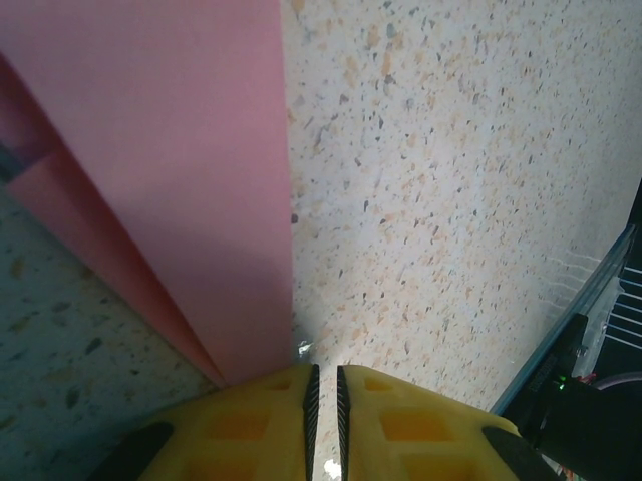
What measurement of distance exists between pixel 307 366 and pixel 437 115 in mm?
72

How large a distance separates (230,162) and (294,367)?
46mm

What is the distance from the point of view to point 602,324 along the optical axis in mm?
495

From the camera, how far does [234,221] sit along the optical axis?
66mm

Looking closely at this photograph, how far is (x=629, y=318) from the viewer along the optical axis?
52.0 centimetres

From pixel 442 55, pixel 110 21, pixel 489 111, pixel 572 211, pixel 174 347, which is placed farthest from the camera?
pixel 572 211

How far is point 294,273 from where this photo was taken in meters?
0.082

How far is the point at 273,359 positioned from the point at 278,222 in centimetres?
3.0

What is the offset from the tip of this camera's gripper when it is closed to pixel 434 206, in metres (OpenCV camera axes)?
(0.032, -0.044, 0.023)

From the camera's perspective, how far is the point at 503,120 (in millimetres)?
132

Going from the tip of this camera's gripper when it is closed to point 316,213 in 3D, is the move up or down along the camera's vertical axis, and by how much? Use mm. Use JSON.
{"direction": "up", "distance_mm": 40}

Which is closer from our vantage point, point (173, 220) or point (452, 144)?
point (173, 220)

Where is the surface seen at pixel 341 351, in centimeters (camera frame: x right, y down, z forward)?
(0.5, 2.9, 10.3)

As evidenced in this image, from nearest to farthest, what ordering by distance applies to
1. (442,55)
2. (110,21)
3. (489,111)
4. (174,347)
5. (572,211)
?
(110,21) < (174,347) < (442,55) < (489,111) < (572,211)

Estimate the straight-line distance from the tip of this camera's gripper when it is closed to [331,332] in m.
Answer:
0.012

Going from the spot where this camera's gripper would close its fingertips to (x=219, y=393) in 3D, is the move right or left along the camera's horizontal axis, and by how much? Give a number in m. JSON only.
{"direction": "left", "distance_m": 0.020}

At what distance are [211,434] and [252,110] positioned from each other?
2.06 inches

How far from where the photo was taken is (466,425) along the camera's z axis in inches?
2.44

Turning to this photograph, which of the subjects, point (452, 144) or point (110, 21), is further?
point (452, 144)

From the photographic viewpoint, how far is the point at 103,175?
0.050m

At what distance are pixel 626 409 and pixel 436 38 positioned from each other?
303 mm

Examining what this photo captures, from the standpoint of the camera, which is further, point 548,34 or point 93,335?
point 548,34

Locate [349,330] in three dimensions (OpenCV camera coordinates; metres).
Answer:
(0.008, 0.024, 0.102)

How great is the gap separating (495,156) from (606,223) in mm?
277

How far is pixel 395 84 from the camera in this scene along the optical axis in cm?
8.7

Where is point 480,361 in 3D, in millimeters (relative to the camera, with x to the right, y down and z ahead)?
(79, 60, 192)

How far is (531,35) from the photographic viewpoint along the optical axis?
0.129 metres
